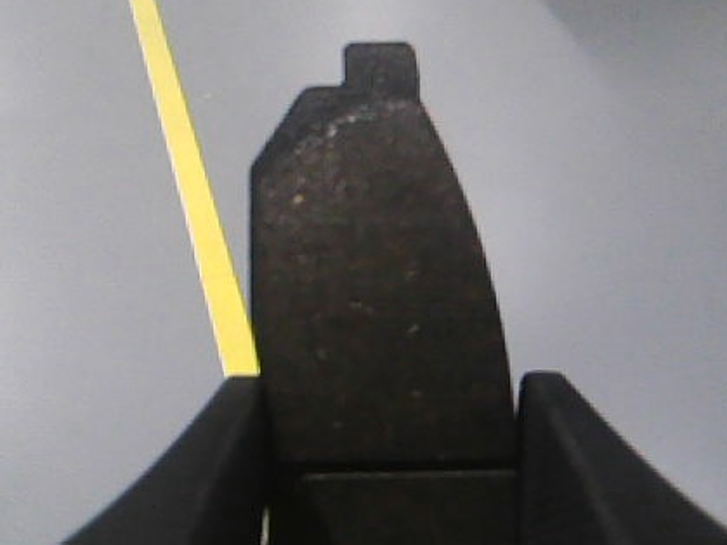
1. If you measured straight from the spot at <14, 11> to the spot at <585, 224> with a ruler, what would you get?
135 centimetres.
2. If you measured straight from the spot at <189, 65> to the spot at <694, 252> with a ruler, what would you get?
112 centimetres.
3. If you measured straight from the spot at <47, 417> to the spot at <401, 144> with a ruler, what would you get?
124 centimetres.
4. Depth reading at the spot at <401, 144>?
13 centimetres.
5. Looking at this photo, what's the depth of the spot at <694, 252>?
158 centimetres.
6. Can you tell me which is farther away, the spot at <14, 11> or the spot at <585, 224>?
The spot at <14, 11>.
